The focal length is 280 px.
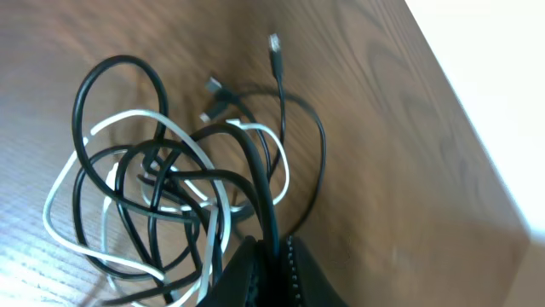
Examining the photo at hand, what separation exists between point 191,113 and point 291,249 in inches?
8.69

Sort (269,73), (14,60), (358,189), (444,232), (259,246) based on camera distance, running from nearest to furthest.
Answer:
(259,246) → (14,60) → (269,73) → (358,189) → (444,232)

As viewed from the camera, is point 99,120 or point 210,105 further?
point 210,105

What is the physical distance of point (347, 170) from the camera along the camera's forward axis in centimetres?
38.9

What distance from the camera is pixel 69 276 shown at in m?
0.24

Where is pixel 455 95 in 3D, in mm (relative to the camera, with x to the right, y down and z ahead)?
(330, -106, 502)

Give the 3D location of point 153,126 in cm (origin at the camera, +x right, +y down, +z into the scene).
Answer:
(-11.3, -2.5, 25.7)

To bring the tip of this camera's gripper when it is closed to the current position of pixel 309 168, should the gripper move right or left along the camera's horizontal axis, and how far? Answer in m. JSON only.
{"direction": "right", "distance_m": 0.046}

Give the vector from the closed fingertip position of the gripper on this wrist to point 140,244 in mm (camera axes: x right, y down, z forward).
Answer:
(-120, 48, 154)

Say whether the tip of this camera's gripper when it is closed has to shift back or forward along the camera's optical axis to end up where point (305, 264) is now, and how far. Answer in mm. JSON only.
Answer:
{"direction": "back", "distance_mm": 24}

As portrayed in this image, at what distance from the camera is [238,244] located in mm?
316

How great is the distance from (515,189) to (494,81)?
1.190 feet

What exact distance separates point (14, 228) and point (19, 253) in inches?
0.85

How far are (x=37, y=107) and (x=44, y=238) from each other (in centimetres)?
10.7

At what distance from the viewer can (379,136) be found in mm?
413

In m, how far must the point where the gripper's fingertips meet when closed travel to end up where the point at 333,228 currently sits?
0.31

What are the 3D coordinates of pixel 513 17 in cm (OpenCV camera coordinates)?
(30.2, -17.2, 34.7)

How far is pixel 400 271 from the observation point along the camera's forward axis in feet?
1.58

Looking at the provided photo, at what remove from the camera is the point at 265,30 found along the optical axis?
0.30 m

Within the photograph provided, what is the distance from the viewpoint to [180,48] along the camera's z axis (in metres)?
0.26

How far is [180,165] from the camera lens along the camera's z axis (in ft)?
0.89

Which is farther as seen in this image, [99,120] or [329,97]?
[329,97]

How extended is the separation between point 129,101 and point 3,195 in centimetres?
11.6

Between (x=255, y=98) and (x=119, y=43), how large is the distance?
0.14m

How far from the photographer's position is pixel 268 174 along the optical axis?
323mm

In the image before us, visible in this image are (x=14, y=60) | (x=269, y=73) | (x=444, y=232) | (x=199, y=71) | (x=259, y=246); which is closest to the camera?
(x=259, y=246)
